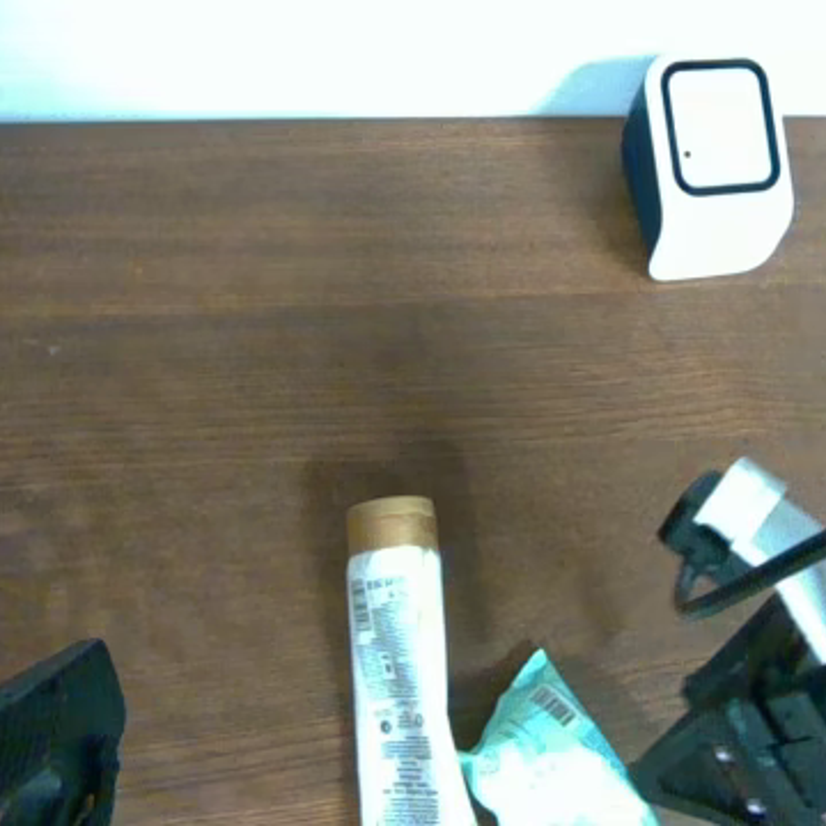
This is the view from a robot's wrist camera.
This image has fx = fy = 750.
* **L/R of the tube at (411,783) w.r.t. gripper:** left
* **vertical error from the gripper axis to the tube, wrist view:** 236 mm down
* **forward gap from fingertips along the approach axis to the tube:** 165 mm
